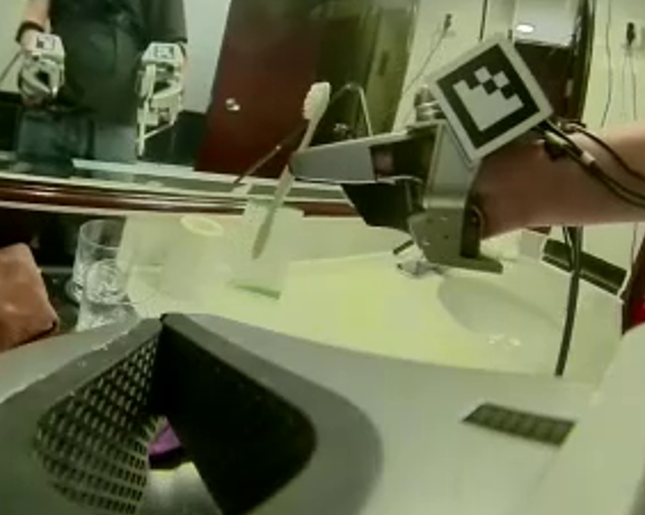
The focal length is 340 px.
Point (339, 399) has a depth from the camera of 7.5 centimeters.
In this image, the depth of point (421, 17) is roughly 158.5 centimeters.
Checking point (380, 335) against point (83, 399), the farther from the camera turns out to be point (380, 335).
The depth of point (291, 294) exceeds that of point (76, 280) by 25.9 centimeters.
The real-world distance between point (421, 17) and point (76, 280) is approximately 191.7 centimeters.
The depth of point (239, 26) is 165.3 centimeters.
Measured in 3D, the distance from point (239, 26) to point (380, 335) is 182.5 centimeters.
